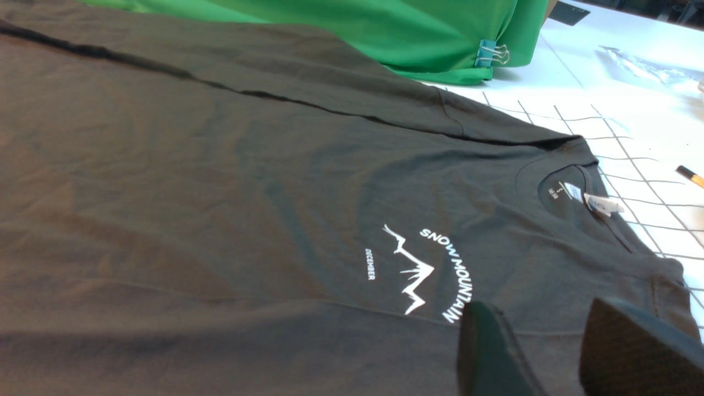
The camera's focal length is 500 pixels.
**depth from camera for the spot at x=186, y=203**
0.350 m.

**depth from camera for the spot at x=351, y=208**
0.385 m.

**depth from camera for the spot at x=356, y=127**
0.489 m.

